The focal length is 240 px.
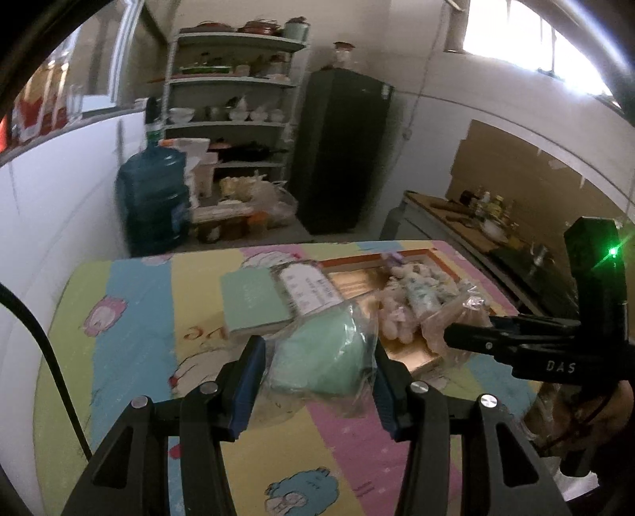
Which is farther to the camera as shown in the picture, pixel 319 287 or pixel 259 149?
pixel 259 149

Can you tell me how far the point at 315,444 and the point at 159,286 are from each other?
31.1cm

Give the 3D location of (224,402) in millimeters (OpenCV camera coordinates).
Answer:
(-31, 42, 70)

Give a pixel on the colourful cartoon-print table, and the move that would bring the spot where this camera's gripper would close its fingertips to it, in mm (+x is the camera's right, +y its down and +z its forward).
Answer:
[131, 357], offset (-226, 63, 95)

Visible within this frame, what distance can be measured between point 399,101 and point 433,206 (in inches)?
49.51

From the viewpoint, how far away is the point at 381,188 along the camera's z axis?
2.11 m

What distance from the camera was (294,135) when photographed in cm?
166.8

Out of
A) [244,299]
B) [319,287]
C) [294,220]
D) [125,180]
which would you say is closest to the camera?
[244,299]

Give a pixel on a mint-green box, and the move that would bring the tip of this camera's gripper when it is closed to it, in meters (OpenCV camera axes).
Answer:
[254,297], offset (-0.066, -0.013, 0.129)

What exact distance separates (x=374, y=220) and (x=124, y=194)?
6.809 ft

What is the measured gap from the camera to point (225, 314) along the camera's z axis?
0.771 feet

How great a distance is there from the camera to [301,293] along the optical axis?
11.39 inches

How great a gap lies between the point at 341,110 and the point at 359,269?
1620 millimetres

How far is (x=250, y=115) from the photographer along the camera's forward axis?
4.823ft

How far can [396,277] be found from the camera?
1.359 feet

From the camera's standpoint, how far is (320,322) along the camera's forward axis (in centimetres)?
10.2

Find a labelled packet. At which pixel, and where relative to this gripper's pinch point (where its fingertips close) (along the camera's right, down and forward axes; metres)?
(305, 289), offset (-0.011, -0.020, 0.165)

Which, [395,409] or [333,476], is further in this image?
[333,476]

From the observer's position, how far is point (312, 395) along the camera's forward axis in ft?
0.28

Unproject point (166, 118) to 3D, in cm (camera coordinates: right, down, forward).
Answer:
(-103.2, -110.7, 118.3)
